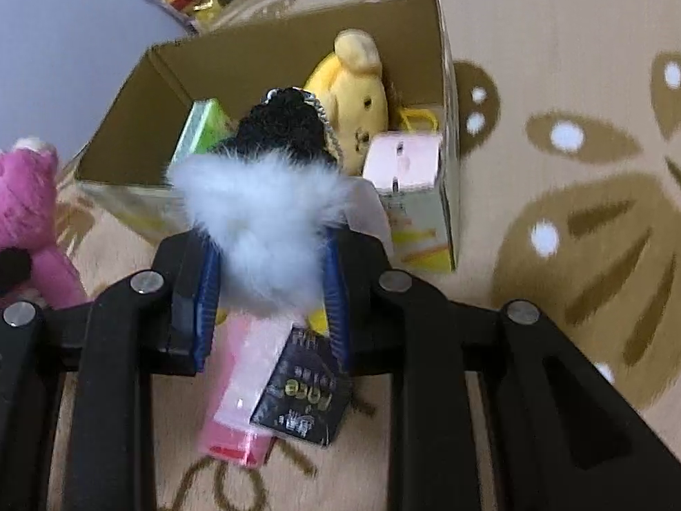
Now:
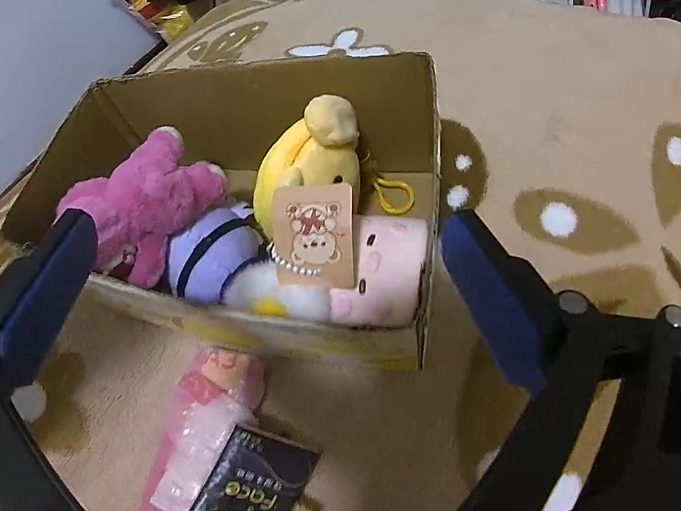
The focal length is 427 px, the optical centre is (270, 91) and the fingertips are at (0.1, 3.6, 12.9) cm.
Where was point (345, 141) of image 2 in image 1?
[371, 68]
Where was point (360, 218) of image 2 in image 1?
[390, 134]
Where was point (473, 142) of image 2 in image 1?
[486, 77]
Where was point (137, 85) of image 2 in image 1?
[187, 45]
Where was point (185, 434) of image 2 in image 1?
[246, 346]
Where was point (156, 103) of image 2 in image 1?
[203, 60]
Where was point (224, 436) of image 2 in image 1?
[281, 343]
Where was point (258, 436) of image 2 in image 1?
[313, 335]
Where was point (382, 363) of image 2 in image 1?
[419, 259]
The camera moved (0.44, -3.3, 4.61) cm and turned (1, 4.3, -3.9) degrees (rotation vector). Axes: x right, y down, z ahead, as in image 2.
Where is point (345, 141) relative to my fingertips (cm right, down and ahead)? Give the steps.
In image 1: (371, 68)
Lens distortion: small
With the camera's turn undone = (371, 68) rotated by (-1, -4.3, 3.9) degrees = (339, 81)
Disparity in y = 81 - 141 = -60 px
Pixels from centre = 81 - 91 = -10 px
Depth = (focal length * move down - pixels from centre * move ahead) / disparity = (427 * (-3.3) - (-10) * 4.61) / (-60) = (-1409.1 - (-46.1)) / (-60) = -1363 / (-60) = 22.7 cm
Right of the camera = (x - centre x) * depth / focal length = (345 - 270) * 22.7 / 427 = 4.0 cm
Down from the camera = (y - centre y) * depth / focal length = (141 - 91) * 22.7 / 427 = 2.7 cm
Offset = (right, down, depth) - fingertips = (4.0, 2.7, 22.7) - (0.1, 3.6, 12.9) = (3.9, -0.9, 9.8) cm
Is that point where the fingertips would close? no
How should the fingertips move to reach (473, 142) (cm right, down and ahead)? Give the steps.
In image 1: (486, 77)
Lens distortion: too large to triangulate
Depth by eye: about 29.7 cm
Right of the camera: about 15.5 cm
Down from the camera: about 3.9 cm
Offset = (right, down, depth) - fingertips = (15.5, 3.9, 29.7) - (0.1, 3.6, 12.9) = (15.4, 0.3, 16.8) cm
Is that point where the fingertips would close? no
